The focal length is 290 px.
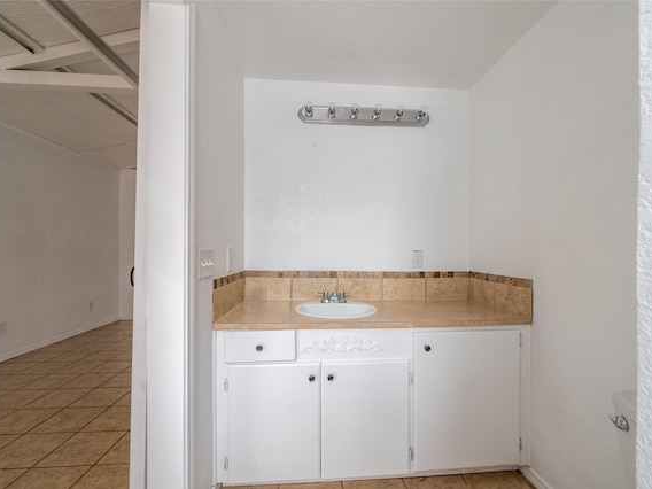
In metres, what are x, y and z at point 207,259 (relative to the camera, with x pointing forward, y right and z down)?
(1.29, -0.52, 0.07)

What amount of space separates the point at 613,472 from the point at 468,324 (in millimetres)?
698

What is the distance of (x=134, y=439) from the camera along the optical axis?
1084mm

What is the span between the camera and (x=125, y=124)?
3022mm

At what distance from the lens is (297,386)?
4.59 feet

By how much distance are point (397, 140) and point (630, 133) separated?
4.05 ft

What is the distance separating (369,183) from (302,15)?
1.00 m

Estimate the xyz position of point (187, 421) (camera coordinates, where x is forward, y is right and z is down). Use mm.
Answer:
(1095, -514, 665)

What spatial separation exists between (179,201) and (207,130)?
1.36 ft

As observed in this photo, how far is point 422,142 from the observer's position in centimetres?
202

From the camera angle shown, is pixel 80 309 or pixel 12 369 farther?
pixel 80 309

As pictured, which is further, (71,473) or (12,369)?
(12,369)

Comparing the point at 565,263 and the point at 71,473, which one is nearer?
the point at 565,263

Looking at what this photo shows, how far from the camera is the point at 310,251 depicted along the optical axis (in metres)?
1.99

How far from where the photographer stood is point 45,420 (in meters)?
2.01

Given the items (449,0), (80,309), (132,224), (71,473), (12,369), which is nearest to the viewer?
(449,0)

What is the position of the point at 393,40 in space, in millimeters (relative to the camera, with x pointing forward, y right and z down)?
(1570, 376, -1125)

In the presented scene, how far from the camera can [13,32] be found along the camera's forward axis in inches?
70.0

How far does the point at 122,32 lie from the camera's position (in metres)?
1.78

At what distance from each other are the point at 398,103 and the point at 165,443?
89.3 inches

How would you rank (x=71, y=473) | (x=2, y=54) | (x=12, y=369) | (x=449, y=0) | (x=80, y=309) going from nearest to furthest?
1. (x=449, y=0)
2. (x=71, y=473)
3. (x=2, y=54)
4. (x=12, y=369)
5. (x=80, y=309)

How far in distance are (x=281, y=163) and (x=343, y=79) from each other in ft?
2.32

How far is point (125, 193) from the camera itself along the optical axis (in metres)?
4.65
